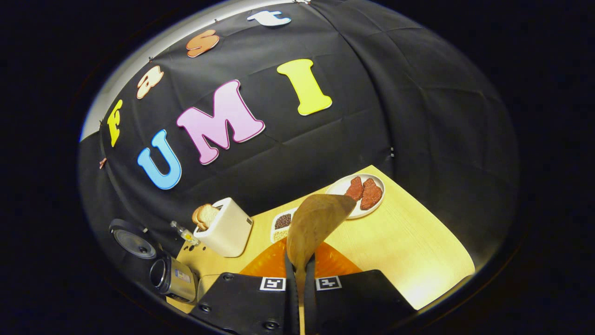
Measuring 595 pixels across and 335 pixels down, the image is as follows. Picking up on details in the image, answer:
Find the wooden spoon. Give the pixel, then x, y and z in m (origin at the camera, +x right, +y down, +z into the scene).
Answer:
(314, 228), at (0.010, 0.044, 0.094)

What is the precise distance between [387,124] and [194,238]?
4.125 feet

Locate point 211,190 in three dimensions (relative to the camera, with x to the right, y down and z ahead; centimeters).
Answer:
(-44.3, 11.2, 66.4)

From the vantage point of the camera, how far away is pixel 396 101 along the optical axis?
0.529 metres

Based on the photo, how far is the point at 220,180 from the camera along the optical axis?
656 mm

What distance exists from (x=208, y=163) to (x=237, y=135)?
209 mm

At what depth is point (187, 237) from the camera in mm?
526

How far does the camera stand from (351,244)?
0.313 m

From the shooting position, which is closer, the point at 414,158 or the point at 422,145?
the point at 422,145

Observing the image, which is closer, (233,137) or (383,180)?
(383,180)

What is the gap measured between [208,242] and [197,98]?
0.683 metres

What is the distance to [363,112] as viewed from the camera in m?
0.653

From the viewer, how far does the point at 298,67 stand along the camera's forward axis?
527mm

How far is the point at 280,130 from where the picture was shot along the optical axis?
0.625 meters

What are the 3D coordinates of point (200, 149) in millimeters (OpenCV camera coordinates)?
(-460, -115, 584)

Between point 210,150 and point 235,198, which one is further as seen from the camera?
point 235,198

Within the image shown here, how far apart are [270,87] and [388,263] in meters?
0.787

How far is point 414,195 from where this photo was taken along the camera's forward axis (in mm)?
687
